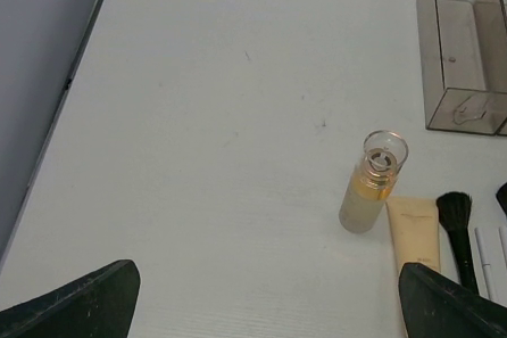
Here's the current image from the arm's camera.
the beige bottle at <375, 180> width estimate (millimetres): 36
the beige bottle at <375, 180> depth (millimetres): 353
